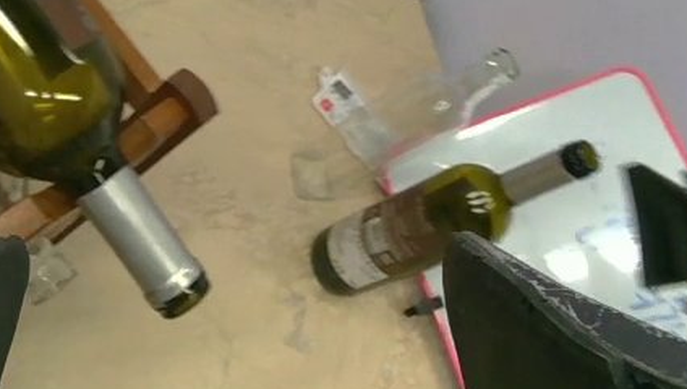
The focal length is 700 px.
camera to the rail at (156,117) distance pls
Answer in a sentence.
It's roughly 0.325 m from the lens.
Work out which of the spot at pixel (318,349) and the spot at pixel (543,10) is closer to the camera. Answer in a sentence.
It looks like the spot at pixel (318,349) is nearer.
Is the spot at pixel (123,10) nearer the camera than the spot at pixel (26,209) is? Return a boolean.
False
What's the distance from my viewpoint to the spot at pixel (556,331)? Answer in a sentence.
It's about 0.098 m away.
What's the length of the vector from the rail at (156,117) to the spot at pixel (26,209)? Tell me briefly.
Looks like 0.081 m.
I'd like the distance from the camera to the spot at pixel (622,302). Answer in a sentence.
The spot at pixel (622,302) sits about 0.734 m away.
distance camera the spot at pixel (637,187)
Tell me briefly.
Maybe 0.452 m.
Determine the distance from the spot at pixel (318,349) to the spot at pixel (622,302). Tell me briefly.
Straight line: 0.308 m.
